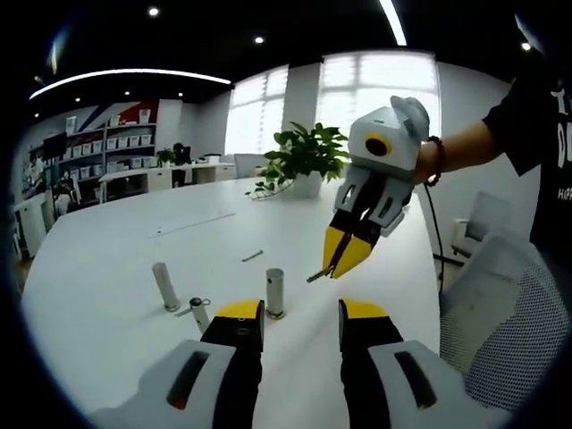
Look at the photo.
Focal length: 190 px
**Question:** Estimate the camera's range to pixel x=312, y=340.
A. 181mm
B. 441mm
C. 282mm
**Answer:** A

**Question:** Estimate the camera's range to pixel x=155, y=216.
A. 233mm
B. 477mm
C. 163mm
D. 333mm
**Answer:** B

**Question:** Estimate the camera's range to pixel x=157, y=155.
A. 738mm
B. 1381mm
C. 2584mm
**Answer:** C

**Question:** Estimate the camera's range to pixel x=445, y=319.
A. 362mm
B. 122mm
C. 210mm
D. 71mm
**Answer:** C

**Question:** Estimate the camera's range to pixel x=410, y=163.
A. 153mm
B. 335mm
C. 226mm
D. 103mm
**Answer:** A

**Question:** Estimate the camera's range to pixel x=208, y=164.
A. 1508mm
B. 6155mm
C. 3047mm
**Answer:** C

